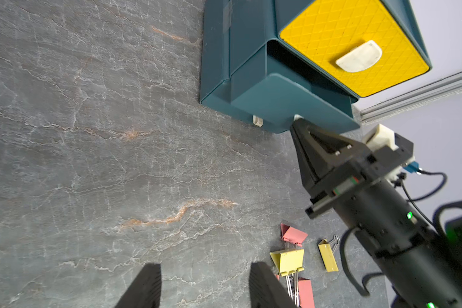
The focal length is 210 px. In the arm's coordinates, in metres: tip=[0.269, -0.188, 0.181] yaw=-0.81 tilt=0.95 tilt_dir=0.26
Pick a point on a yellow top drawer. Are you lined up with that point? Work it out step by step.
Yellow top drawer: at (346, 18)
Spot straight below the gripper: (114, 248)
Error right in the picture: about 0.133 m
Error up in the picture: about 0.191 m
Picture right, in the arm's axes = (cos(yaw), sin(yaw)) = (cos(-0.81), sin(-0.81)) = (0.689, -0.724)
Picture up, in the arm's axes = (-sin(yaw), cos(yaw)) = (0.724, 0.689)
Move = error right * picture right + error up * picture up = 0.133 * (0.689, -0.724) + 0.191 * (0.724, 0.689) = (0.230, 0.035) m
Target = tip + move = (0.269, -0.188) + (0.230, 0.035) = (0.499, -0.153) m
Length of the move = sqrt(0.230^2 + 0.035^2) = 0.233 m
Lined up (within 0.02 m)? 0.233 >= 0.02, so no
